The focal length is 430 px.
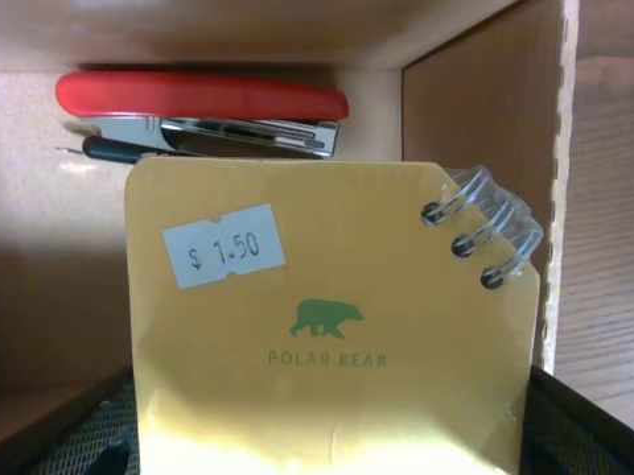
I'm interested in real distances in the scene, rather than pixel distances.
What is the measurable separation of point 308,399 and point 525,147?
0.262 ft

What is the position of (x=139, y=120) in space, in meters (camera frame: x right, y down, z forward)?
(-0.063, -0.041, 0.152)

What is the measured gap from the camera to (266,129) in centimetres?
16.0

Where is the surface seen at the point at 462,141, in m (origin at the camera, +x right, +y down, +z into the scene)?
(0.047, -0.031, 0.137)

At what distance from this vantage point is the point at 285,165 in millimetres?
79

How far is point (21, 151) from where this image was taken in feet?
0.55

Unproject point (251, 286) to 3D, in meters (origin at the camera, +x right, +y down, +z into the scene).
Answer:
(-0.012, 0.009, 0.081)

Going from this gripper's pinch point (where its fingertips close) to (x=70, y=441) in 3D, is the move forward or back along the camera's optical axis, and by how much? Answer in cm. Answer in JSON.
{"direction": "back", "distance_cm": 2.8}

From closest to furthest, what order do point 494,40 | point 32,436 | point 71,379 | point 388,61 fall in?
1. point 32,436
2. point 494,40
3. point 388,61
4. point 71,379

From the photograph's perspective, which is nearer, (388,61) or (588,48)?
(388,61)

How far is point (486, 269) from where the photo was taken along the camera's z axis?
80mm

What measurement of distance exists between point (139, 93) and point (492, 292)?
0.13m

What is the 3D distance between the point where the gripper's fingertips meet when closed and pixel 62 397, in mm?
140

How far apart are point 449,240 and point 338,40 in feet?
0.29

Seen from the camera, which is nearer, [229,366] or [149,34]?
[229,366]

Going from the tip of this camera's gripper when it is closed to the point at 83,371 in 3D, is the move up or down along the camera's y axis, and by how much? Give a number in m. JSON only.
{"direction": "down", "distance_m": 0.025}

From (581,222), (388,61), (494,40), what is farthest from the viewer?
(581,222)

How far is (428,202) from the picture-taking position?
0.08m

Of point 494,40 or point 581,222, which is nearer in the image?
point 494,40

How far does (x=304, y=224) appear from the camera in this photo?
79 mm

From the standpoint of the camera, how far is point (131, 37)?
127 mm

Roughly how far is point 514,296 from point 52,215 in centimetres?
17.2

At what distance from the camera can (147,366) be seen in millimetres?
81

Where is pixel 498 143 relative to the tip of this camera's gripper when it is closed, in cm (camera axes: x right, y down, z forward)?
(4.9, -6.0, 2.2)

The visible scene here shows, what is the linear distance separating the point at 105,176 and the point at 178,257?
114 mm

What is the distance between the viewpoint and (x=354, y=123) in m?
0.19
